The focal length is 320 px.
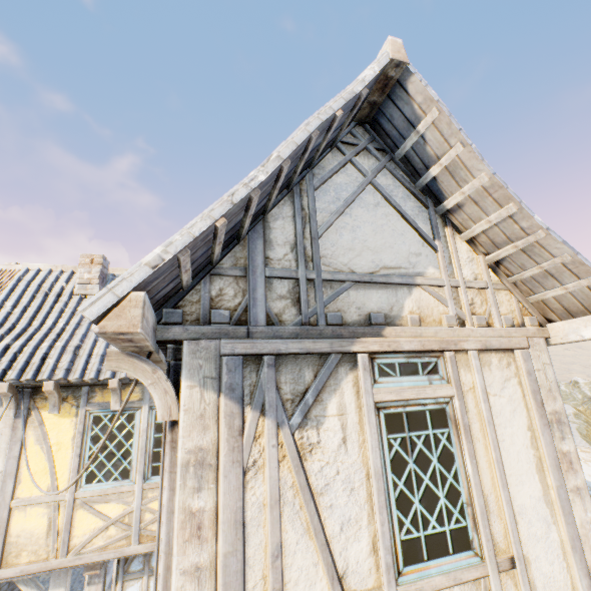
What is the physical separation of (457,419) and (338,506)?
4.70ft

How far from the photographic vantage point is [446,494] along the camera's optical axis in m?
2.90

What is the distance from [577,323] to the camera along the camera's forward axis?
12.0 feet

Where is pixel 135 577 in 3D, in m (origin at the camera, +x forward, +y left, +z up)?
(6.02, 2.96, -5.21)

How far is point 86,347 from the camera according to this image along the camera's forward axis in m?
6.36

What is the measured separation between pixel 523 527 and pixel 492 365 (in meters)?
1.47

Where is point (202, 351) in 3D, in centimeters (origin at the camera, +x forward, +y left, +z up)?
(261, 76, -45)

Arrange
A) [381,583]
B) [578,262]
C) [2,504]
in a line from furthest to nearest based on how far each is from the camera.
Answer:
[2,504], [578,262], [381,583]

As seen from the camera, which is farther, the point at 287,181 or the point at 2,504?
the point at 2,504

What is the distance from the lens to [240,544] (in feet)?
7.50

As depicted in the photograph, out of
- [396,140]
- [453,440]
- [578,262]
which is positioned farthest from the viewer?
[396,140]

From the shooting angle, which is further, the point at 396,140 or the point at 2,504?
the point at 2,504

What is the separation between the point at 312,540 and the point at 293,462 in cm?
56

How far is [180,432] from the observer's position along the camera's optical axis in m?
2.40

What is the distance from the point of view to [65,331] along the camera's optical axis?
21.9ft

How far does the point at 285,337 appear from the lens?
2.92m

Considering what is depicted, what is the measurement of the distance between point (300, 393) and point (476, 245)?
2.94 meters

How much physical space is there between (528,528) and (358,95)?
14.4 feet

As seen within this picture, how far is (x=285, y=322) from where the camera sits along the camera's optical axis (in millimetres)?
3019

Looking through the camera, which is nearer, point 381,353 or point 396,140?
point 381,353

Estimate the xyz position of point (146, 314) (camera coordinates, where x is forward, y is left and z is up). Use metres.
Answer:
(1.99, 0.93, -0.11)

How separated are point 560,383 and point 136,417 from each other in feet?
109

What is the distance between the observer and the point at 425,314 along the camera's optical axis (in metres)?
3.54
